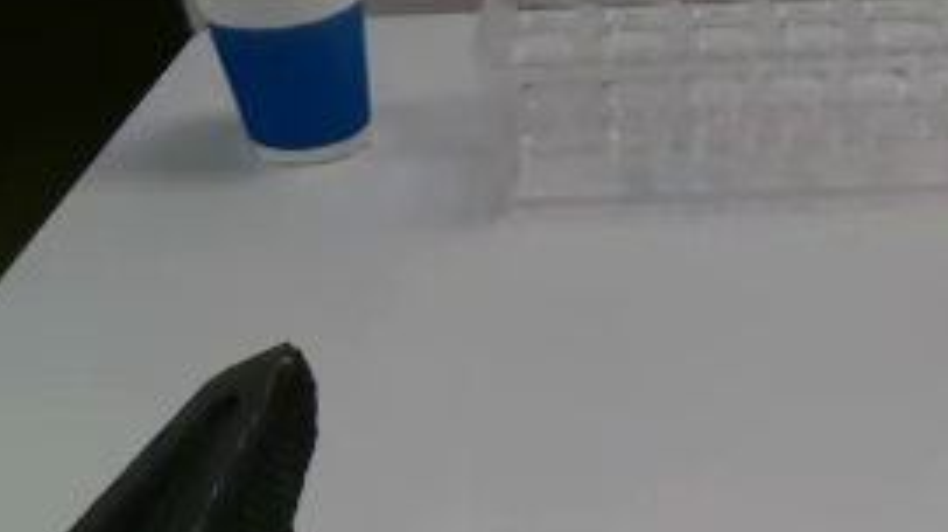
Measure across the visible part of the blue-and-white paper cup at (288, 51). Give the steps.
Real size ≈ 6.5 cm
Endpoints: (228, 76), (362, 22)
Apparent size = sqrt((362 - 228)^2 + (76 - 22)^2) = 144 px
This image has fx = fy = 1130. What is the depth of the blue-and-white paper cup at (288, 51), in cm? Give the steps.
Distance from the camera = focal length * real size / apparent size = 1130 * 6.5 / 144 = 51.0 cm
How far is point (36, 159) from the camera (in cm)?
226.6
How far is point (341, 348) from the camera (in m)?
0.42
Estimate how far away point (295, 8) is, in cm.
48.1
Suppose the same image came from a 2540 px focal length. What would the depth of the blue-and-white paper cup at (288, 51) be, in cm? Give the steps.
Distance from the camera = focal length * real size / apparent size = 2540 * 6.5 / 144 = 114.7 cm
